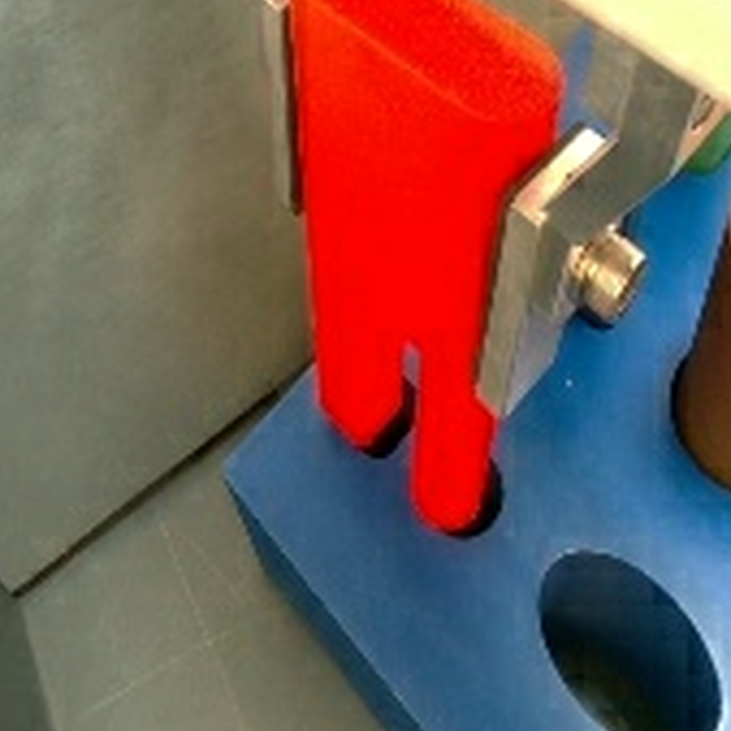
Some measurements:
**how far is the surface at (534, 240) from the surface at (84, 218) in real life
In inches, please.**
7.5

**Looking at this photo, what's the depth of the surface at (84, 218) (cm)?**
24.6

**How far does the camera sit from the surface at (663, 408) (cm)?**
19.2

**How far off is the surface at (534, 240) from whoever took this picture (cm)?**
10.8

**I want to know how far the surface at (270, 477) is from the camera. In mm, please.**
199

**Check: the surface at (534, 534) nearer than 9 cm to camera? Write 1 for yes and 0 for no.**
0

